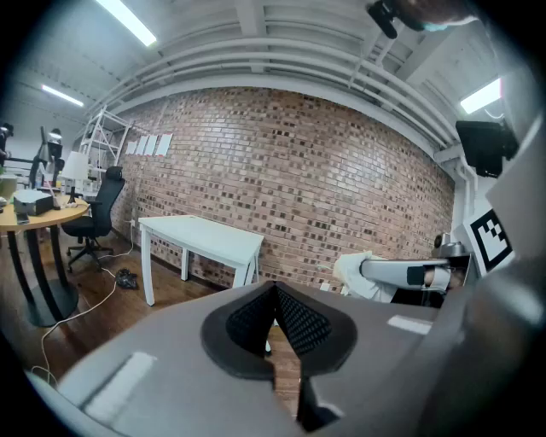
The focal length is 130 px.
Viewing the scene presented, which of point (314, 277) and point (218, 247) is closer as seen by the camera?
point (218, 247)

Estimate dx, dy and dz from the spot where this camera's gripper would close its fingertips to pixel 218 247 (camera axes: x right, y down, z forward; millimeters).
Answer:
(-290, 107, 534)

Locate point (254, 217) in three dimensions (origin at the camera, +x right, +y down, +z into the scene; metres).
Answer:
(-0.164, -0.005, 1.197)

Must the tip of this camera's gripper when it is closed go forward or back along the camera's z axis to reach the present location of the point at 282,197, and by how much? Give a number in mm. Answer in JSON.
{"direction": "forward", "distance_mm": 1063}

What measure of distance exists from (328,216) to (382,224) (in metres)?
0.65

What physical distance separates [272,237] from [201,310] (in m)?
1.14

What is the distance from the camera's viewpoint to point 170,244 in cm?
127.1

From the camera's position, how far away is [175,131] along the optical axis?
3.962ft

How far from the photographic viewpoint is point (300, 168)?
45.28 inches

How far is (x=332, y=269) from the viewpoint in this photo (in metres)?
1.17

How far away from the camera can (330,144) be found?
112.0 cm

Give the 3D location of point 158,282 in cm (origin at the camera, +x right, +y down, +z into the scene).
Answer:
(-124.3, 70.4, 104.3)

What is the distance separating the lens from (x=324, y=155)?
3.707ft

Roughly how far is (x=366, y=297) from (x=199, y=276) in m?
1.60

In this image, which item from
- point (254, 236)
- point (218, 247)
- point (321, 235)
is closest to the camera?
point (218, 247)

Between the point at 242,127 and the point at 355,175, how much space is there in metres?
1.25

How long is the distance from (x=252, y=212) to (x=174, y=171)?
105.2cm

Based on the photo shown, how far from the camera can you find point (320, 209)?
1156mm

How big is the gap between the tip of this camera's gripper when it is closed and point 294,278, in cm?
124.4

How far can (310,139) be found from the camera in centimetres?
112.9

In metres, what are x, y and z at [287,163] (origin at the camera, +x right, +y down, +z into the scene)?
(0.149, -0.514, 1.155)

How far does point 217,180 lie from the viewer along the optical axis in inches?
47.34

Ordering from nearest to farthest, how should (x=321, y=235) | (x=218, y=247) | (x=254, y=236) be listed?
(x=218, y=247), (x=254, y=236), (x=321, y=235)

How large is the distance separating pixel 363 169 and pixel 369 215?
0.48 meters

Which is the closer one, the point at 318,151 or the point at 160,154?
the point at 318,151

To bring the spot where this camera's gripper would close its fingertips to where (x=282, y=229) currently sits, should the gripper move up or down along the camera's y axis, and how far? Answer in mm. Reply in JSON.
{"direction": "down", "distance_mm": 52}

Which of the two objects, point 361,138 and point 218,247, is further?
point 361,138
